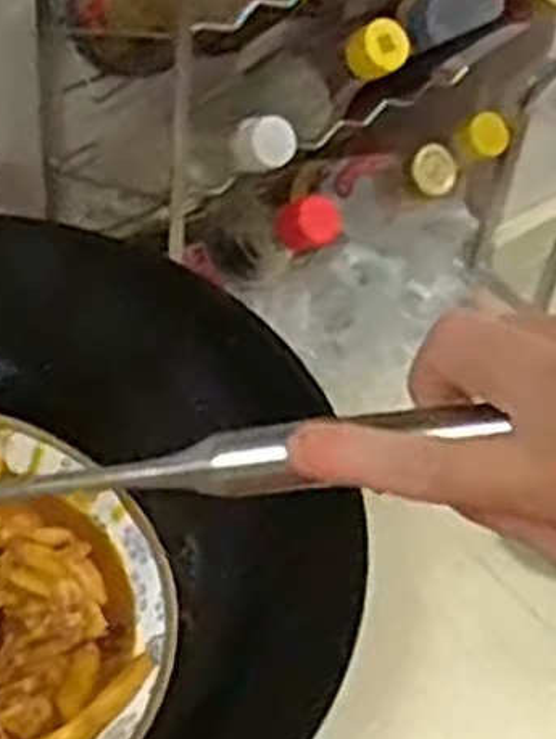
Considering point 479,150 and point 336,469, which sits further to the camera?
point 479,150

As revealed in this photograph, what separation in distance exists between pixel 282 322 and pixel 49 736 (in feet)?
1.507

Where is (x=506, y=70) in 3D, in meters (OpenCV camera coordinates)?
(0.162, -0.214, 0.875)

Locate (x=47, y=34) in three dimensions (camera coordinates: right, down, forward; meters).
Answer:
(-0.156, -0.227, 0.802)

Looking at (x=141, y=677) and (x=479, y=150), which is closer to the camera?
(x=141, y=677)

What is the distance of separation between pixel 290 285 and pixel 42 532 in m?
0.392

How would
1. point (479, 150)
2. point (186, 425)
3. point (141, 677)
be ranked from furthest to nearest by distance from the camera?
point (479, 150) > point (186, 425) > point (141, 677)

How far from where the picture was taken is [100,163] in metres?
0.853

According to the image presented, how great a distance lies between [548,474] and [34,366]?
1.690 feet

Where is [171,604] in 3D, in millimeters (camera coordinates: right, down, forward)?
(-44, 97, 489)

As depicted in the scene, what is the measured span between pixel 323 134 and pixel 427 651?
349 mm

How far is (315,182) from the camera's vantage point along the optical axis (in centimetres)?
86.9

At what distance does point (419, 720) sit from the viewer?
0.751 meters

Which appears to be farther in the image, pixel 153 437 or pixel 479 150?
pixel 479 150

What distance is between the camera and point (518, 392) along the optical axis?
1.113ft

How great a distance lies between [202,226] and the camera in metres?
0.820

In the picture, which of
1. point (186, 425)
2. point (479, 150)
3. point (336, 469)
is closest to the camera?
point (336, 469)

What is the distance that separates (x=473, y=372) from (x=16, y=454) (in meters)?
0.264

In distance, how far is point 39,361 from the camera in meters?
0.780

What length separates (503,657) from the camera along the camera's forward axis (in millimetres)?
800

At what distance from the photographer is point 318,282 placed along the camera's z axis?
883 mm

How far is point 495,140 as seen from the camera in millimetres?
867

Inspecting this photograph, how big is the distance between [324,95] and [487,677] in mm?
400
